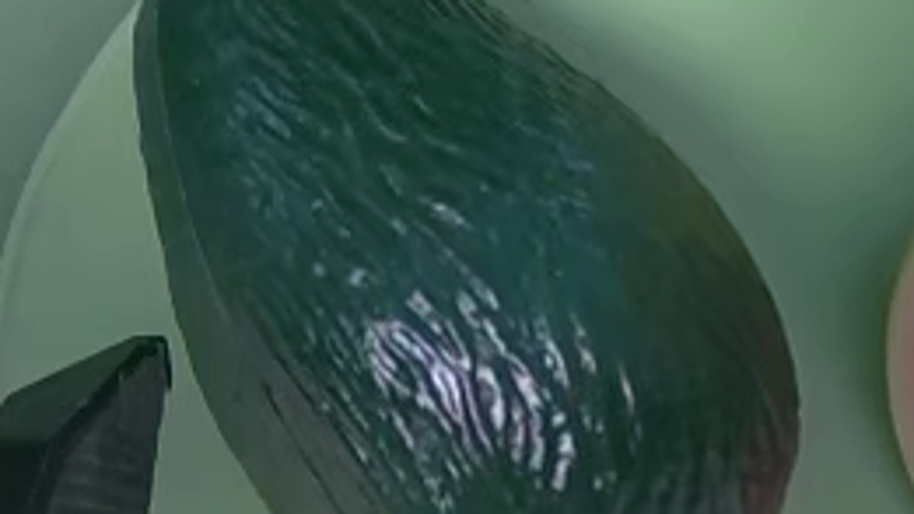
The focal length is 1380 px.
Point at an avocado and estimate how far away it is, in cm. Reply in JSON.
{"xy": [449, 368], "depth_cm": 13.1}
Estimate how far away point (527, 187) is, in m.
0.136
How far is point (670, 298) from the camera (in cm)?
13.8
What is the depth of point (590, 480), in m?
0.133
